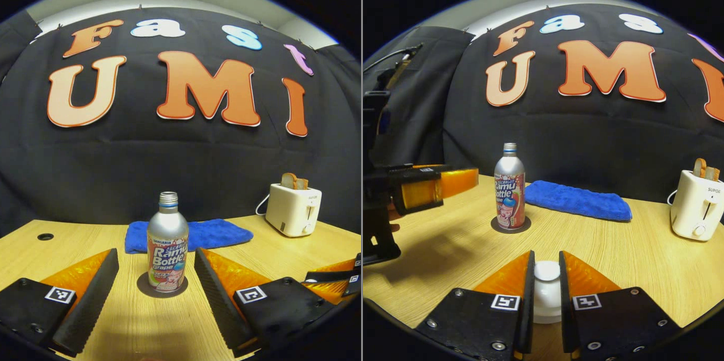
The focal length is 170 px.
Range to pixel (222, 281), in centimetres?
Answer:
9.4 cm
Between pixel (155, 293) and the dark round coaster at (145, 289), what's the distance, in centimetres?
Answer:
1.9 cm
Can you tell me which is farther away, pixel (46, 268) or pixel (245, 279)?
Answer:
pixel (46, 268)
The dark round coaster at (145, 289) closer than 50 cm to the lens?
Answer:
yes
